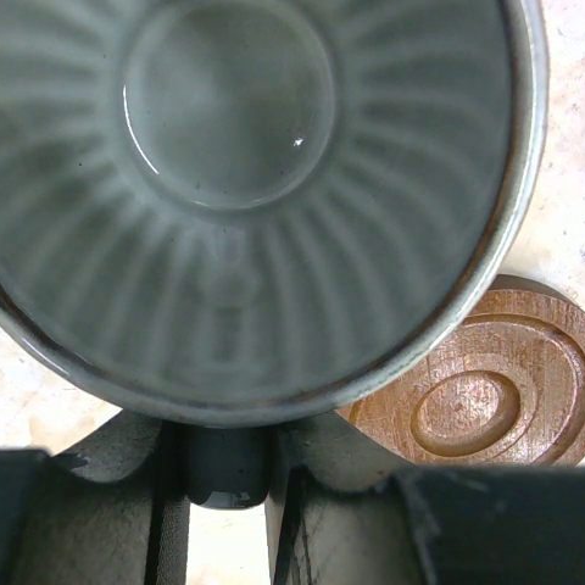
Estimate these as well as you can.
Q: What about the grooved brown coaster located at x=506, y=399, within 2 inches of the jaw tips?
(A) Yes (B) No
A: B
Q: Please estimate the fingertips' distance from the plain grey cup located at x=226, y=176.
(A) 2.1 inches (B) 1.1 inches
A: A
